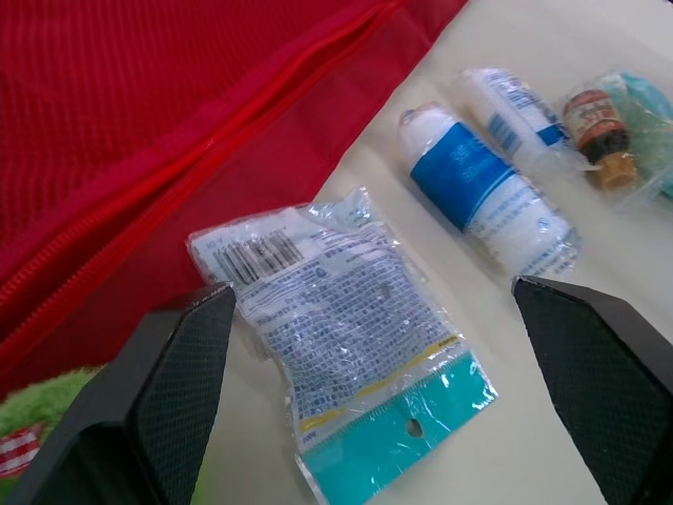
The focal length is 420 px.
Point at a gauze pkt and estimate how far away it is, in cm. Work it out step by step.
Location: (347, 336)
Edges: (286, 209), (415, 463)
Apparent size = √((415 − 286)² + (463 − 209)²) = 285 px
True size ≈ 9.1 cm
Distance from the camera = focal length × true size / apparent size = 420 × 9.1 / 285 = 13.4 cm
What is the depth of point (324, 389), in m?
0.120
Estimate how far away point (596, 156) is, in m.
0.235
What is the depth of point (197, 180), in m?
0.137
